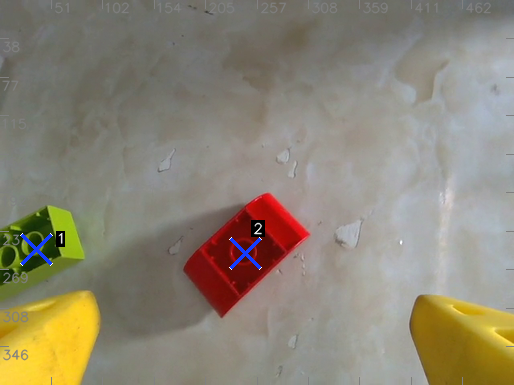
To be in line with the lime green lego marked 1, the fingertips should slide 119 millimetres left.
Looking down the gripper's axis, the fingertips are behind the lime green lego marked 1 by 71 millimetres.
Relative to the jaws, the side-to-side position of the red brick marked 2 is 4 millimetres left.
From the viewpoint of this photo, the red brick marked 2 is 155 millimetres away.
